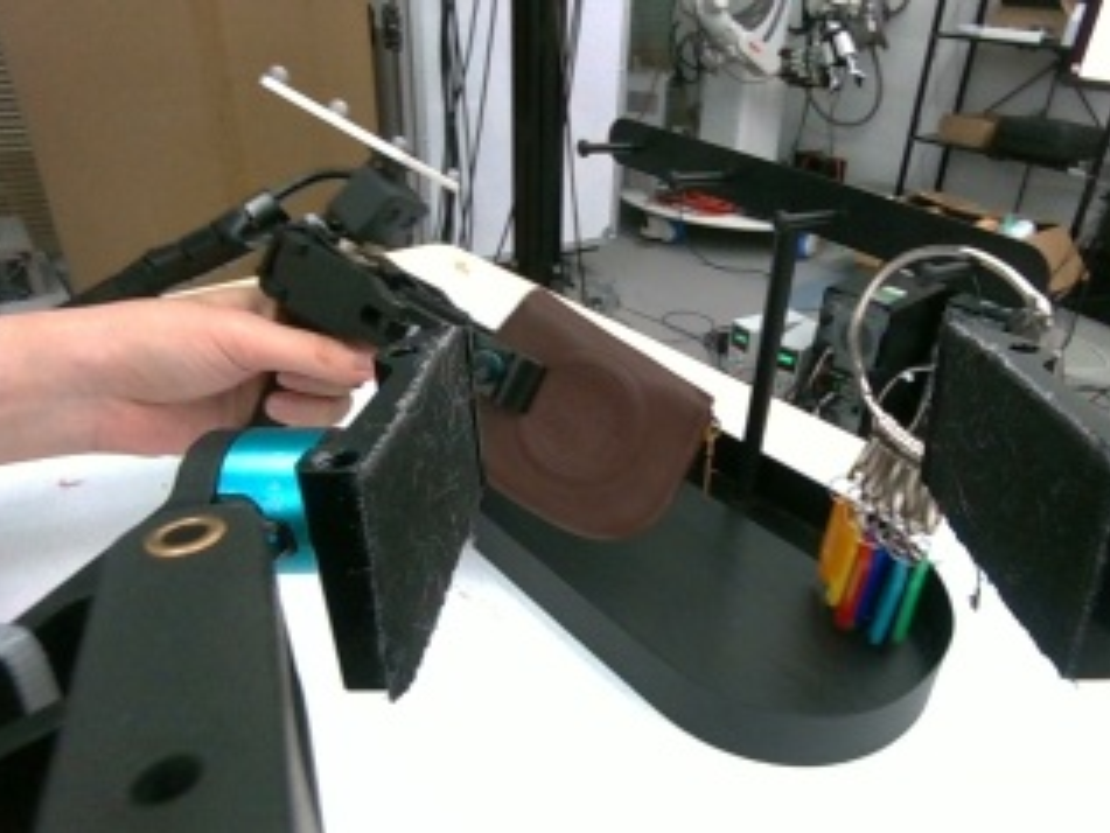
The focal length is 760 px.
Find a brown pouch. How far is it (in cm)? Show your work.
Pixel: (590, 456)
Edges: (527, 505), (628, 349)
Span in pixels = √((628 − 527)² + (505 − 349)²) = 186 px
Actual span ≈ 8.4 cm
Distance = focal length × actual span ÷ span in pixels = 760 × 8.4 ÷ 186 = 34.3 cm
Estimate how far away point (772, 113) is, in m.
2.96
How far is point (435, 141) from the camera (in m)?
2.01
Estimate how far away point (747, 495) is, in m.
0.44
